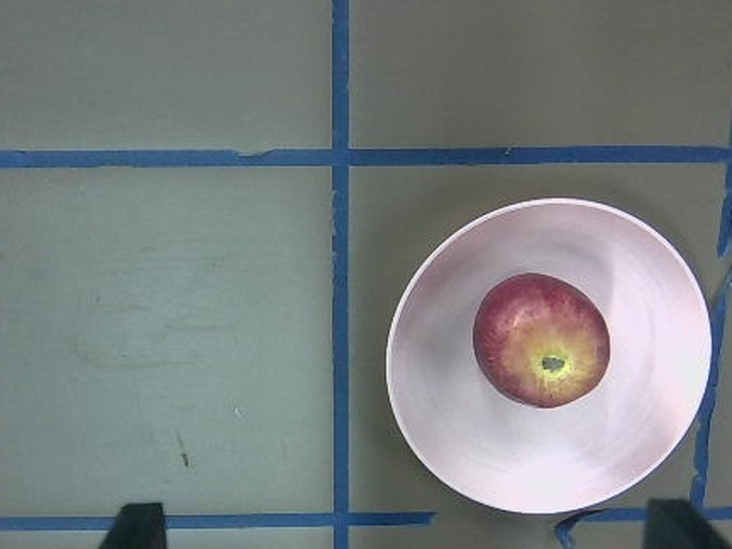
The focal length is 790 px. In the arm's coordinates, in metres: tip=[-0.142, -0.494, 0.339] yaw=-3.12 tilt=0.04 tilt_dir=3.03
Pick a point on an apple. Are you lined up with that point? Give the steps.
Apple: pixel (541, 338)
Where the gripper would land: (356, 275)
Offset right in the picture ≈ 0.096 m
Offset up in the picture ≈ -0.025 m
Picture right, in the arm's axes = (cos(yaw), sin(yaw)) = (cos(-3.12), sin(-3.12)) = (-1.000, -0.022)
Picture up, in the arm's axes = (-sin(yaw), cos(yaw)) = (0.022, -1.000)
Move = offset right × picture right + offset up × picture up = 0.096 × (-1.000, -0.022) + (-0.025) × (0.022, -1.000) = (-0.097, 0.023) m
Target = tip + move = (-0.142, -0.494) + (-0.097, 0.023) = (-0.239, -0.471) m
Length of the move = √((-0.097)² + 0.023²) = 0.100 m
Lined up (within 0.02 m)? 0.100 ≥ 0.02, so no
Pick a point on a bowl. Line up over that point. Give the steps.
Bowl: pixel (510, 456)
Where the gripper would land: (356, 275)
Offset right in the picture ≈ 0.098 m
Offset up in the picture ≈ -0.119 m
Picture right, in the arm's axes = (cos(yaw), sin(yaw)) = (cos(-3.12), sin(-3.12)) = (-1.000, -0.022)
Picture up, in the arm's axes = (-sin(yaw), cos(yaw)) = (0.022, -1.000)
Move = offset right × picture right + offset up × picture up = 0.098 × (-1.000, -0.022) + (-0.119) × (0.022, -1.000) = (-0.101, 0.117) m
Target = tip + move = (-0.142, -0.494) + (-0.101, 0.117) = (-0.243, -0.377) m
Length of the move = √((-0.101)² + 0.117²) = 0.155 m
Lined up before moving (within 0.02 m)? 0.155 ≥ 0.02, so no
